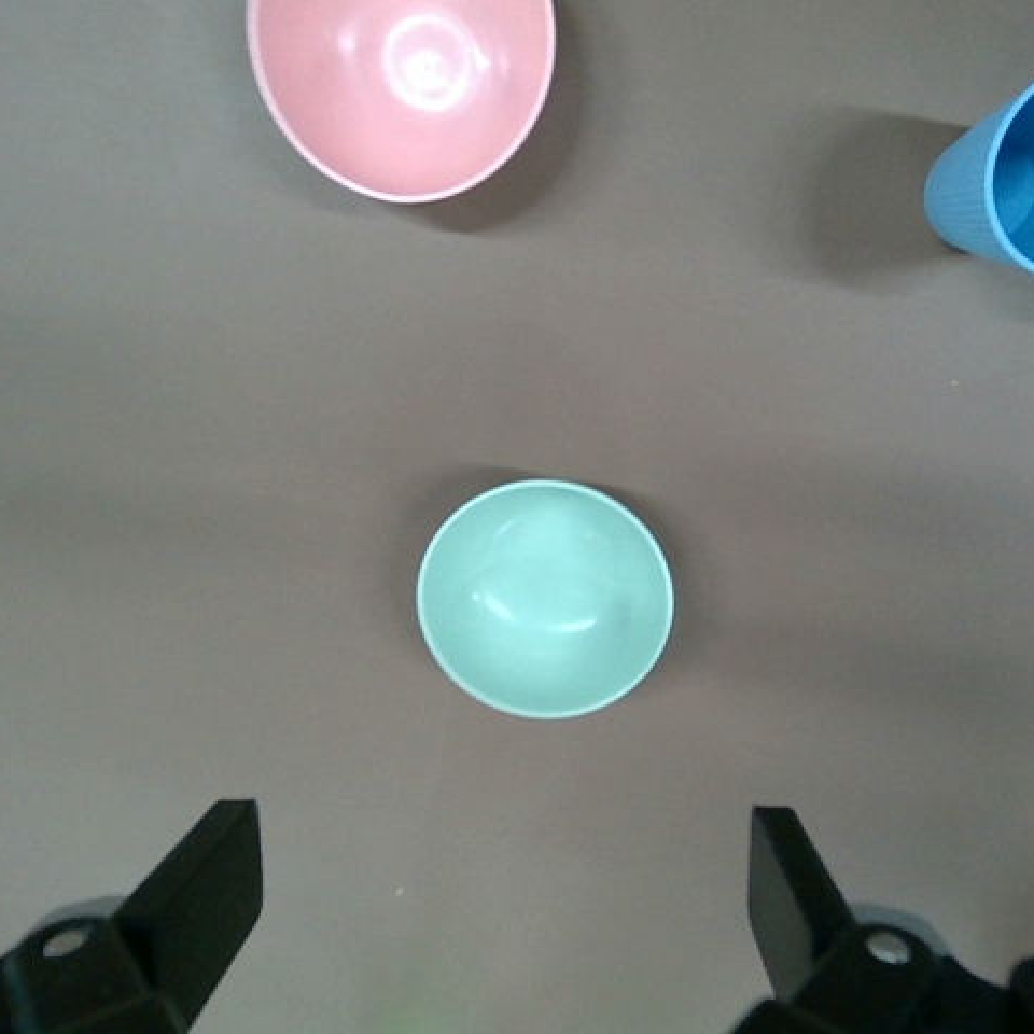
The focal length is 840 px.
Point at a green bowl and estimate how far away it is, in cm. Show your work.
Location: (546, 582)
Opposite edges: (418, 598), (673, 598)
Size in the image = 673 − 418 = 255 px
Physical size ≈ 13.8 cm
Depth = focal length × physical size / size in the image = 840 × 13.8 / 255 = 45.5 cm
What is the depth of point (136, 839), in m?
0.561
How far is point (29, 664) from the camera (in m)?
0.523
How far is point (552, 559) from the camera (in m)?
0.481
